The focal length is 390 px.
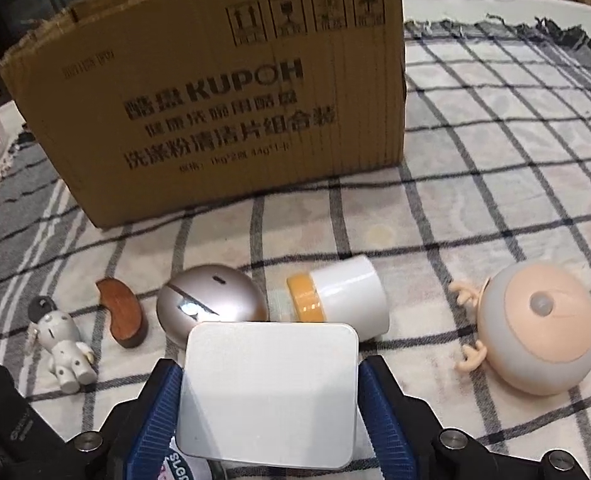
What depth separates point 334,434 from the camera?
9.7 cm

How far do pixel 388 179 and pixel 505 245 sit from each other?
92mm

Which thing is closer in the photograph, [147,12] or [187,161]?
[147,12]

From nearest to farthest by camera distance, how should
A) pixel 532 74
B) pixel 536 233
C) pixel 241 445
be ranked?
pixel 241 445, pixel 536 233, pixel 532 74

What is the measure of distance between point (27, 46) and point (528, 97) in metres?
0.425

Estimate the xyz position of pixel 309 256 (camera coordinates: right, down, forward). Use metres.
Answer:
(0.008, 0.010, 0.229)

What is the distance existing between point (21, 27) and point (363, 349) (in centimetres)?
184.3

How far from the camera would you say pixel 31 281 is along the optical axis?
252 millimetres

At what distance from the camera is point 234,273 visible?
7.83 inches

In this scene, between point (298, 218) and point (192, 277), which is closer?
point (192, 277)

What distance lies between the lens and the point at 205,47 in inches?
7.06

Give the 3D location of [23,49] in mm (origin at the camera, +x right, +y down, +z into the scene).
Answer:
(-172, -128, 183)

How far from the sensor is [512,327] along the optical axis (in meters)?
0.152

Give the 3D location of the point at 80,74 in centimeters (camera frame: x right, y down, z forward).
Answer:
(-11.5, -9.3, 17.5)

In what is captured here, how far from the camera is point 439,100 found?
32.1 cm

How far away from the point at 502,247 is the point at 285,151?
0.147 meters

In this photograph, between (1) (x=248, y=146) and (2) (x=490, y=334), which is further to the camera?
(1) (x=248, y=146)

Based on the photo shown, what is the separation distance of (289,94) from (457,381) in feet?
0.575

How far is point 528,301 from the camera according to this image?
0.506ft

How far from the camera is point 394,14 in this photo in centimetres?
17.7

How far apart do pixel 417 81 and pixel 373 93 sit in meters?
0.169

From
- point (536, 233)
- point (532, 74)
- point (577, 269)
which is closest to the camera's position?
point (577, 269)

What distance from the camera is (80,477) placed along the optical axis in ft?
0.186
